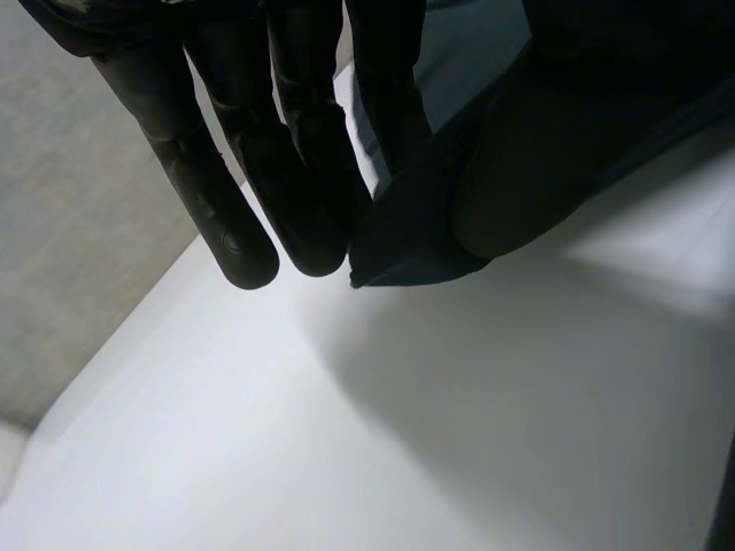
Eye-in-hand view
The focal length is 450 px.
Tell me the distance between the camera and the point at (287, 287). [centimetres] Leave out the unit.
25.8

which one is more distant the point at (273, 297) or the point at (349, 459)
point at (273, 297)

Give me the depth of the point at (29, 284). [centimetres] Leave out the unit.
51.7

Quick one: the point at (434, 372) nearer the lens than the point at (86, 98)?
Yes

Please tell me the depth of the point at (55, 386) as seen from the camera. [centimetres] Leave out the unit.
55.8

